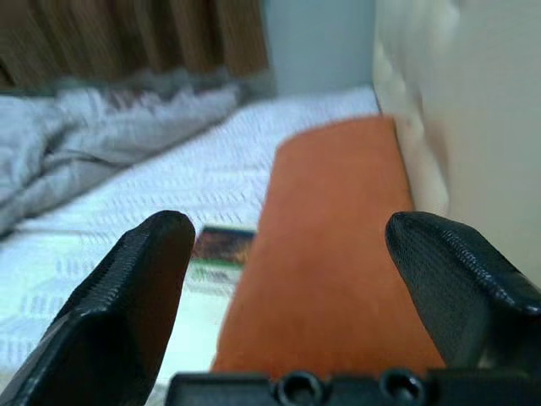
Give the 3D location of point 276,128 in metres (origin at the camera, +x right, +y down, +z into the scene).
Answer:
(0.014, -0.190, 0.923)

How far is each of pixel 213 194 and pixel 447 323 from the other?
655mm

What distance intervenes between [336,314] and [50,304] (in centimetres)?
44.5

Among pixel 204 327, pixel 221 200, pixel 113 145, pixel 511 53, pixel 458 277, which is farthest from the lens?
pixel 113 145

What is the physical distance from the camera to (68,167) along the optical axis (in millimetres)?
773

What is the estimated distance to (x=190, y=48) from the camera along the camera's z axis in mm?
1023

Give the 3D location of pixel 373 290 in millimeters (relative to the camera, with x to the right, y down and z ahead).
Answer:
(94, 84, 317)

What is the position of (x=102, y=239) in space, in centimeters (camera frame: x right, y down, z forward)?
(-30.9, 7.3, 62.6)

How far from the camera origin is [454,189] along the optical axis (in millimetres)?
310

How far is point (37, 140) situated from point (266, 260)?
0.656m

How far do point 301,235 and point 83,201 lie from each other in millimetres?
576

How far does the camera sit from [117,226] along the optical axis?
65.7 centimetres

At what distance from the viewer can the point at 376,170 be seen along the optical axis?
47.2 cm

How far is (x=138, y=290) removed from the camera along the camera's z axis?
6.5 centimetres

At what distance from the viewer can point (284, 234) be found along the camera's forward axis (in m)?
0.416

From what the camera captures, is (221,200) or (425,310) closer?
(425,310)

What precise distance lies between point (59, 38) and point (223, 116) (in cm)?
64.1

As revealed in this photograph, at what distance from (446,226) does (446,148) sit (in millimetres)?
290

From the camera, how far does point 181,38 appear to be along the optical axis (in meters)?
1.013

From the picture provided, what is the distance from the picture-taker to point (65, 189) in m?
0.748

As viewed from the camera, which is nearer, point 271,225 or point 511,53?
point 511,53

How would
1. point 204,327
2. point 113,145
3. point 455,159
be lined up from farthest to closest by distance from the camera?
point 113,145 → point 204,327 → point 455,159

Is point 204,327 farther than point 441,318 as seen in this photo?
Yes
